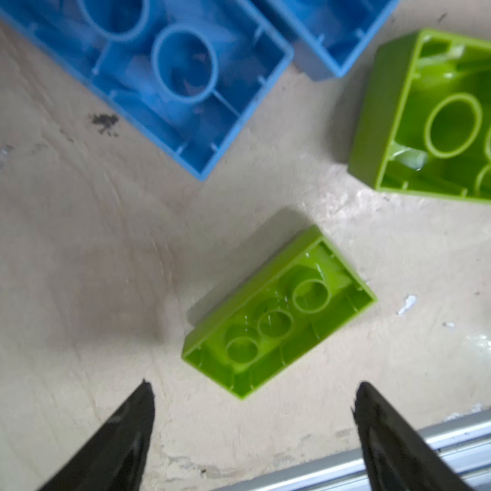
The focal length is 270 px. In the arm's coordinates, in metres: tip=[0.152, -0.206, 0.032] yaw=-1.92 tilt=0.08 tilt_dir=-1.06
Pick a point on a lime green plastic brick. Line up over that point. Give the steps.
Lime green plastic brick: pixel (489, 121)
Going straight down, the gripper lands at: (250, 366)
Error right in the picture ≈ 0.060 m
Error up in the picture ≈ 0.081 m
Picture right, in the arm's axes = (cos(yaw), sin(yaw)) = (cos(-1.92), sin(-1.92)) = (-0.342, -0.940)
Picture up, in the arm's axes = (-sin(yaw), cos(yaw)) = (0.940, -0.342)
Move = error right * picture right + error up * picture up = 0.060 * (-0.342, -0.940) + 0.081 * (0.940, -0.342) = (0.056, -0.084) m
New position = tip + move = (0.152, -0.206) + (0.056, -0.084) = (0.208, -0.290) m
Distance to move = sqrt(0.056^2 + (-0.084)^2) = 0.101 m
Lined up before moving (within 0.02 m)? 0.101 >= 0.02, so no
